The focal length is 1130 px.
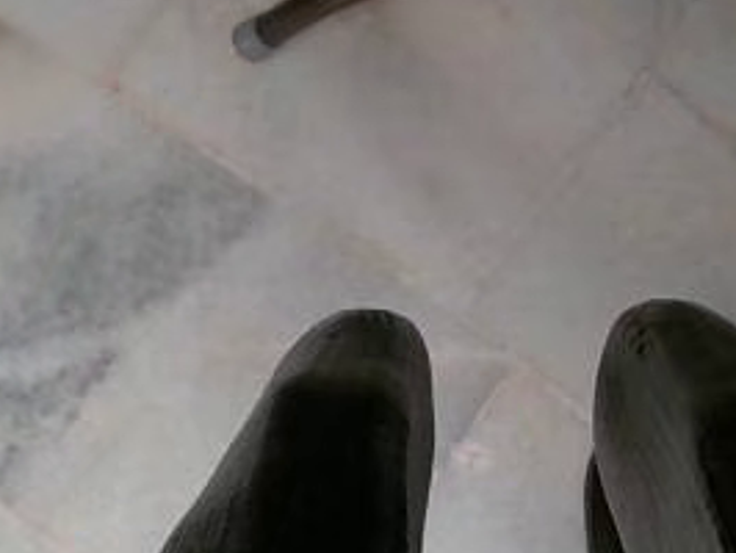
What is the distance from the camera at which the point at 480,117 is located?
27.71 inches

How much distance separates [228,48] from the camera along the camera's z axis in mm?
743

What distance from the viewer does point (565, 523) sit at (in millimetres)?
656

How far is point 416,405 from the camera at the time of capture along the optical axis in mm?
82

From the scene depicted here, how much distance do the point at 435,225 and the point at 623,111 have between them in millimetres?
137

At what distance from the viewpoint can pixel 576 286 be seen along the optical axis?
677 mm

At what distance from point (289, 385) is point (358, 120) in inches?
25.46

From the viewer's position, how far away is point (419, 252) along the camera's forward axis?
69.7 centimetres

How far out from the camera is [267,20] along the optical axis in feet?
2.288

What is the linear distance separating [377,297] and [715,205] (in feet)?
0.701

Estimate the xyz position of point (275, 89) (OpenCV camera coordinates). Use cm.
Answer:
(-6.0, -12.1, 73.1)

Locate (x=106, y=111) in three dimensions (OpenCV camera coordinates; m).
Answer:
(-0.171, -0.108, 0.748)

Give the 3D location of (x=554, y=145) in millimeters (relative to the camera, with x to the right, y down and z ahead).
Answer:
(116, -82, 693)

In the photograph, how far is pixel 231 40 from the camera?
0.744 metres

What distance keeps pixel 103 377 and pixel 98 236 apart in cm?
9.1

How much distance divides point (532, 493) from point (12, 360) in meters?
0.338

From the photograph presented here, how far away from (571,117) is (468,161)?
7.0 cm

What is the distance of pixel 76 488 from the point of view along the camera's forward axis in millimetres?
709
